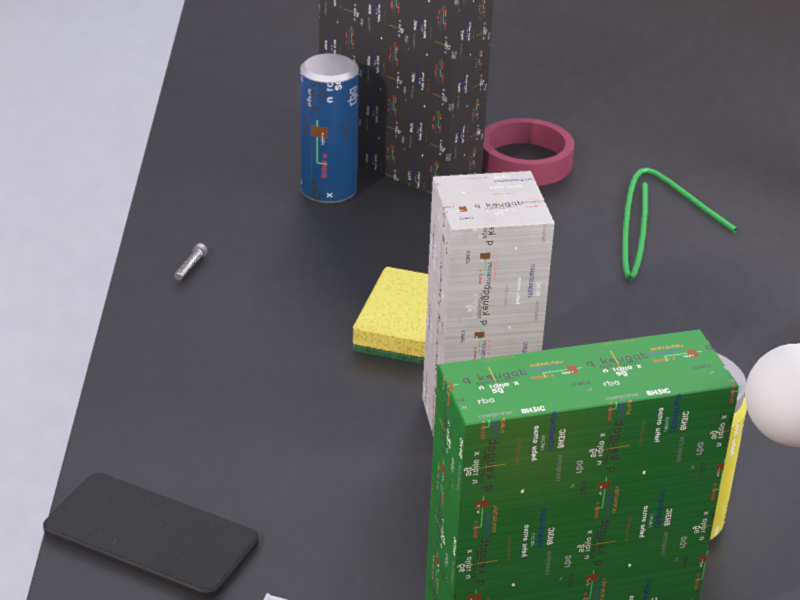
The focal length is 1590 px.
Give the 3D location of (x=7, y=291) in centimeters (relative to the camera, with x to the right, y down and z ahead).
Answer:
(-66.6, -1.4, 269.0)

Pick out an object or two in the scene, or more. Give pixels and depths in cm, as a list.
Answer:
- bolt (191,261): 139.2 cm
- box (485,271): 110.8 cm

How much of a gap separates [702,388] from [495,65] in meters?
0.872

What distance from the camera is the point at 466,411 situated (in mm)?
909

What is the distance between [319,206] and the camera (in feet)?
4.891

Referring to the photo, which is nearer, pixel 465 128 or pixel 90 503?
pixel 90 503

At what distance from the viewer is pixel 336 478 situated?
1175 mm

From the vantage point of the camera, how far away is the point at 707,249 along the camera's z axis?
4.754 feet

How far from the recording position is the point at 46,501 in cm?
226.3

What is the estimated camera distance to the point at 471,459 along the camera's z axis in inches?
36.07

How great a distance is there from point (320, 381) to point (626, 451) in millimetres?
383

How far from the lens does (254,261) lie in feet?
4.629

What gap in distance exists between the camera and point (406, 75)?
1463 millimetres

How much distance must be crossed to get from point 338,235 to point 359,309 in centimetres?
11.9

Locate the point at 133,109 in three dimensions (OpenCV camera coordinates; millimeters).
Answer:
(-544, -389, 3234)

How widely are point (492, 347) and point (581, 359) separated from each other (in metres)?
0.198

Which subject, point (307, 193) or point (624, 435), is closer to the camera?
point (624, 435)

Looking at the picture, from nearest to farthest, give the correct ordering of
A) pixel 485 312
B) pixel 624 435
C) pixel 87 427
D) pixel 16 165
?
pixel 624 435
pixel 485 312
pixel 87 427
pixel 16 165
